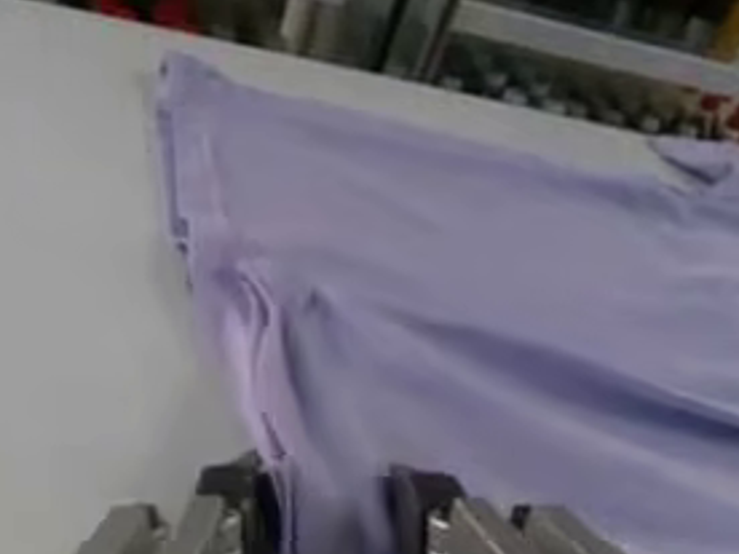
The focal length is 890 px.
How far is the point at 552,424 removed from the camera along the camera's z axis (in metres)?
0.293

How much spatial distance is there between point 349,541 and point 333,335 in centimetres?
7.4

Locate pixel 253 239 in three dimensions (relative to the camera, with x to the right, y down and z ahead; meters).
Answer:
(-0.044, -0.014, 0.327)

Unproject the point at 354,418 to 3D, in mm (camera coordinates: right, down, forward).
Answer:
(-5, 43, 271)

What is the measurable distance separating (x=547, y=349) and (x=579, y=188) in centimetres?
19.3

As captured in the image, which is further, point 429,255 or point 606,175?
point 606,175

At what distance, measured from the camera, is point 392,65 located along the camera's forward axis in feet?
3.272

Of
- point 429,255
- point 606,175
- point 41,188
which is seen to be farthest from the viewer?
point 606,175

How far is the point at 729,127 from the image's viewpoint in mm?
1469

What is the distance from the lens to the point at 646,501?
0.284m

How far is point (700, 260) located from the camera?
466 millimetres

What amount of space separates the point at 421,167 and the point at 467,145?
3.6cm

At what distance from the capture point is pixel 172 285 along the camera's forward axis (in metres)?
0.295

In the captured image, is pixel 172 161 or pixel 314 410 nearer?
pixel 314 410

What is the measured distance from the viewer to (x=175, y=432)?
24.1 centimetres

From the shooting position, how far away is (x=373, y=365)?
0.946ft

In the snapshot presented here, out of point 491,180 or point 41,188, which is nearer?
point 41,188

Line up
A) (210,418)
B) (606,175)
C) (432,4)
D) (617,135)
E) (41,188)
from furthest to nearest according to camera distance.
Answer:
(432,4), (617,135), (606,175), (41,188), (210,418)

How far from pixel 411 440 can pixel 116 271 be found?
4.37 inches

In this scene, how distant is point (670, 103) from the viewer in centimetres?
151.3

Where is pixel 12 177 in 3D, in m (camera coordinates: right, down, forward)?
(-0.131, -0.036, 0.312)

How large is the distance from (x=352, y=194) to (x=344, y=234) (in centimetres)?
3.9

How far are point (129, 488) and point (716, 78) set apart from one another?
47.15 inches
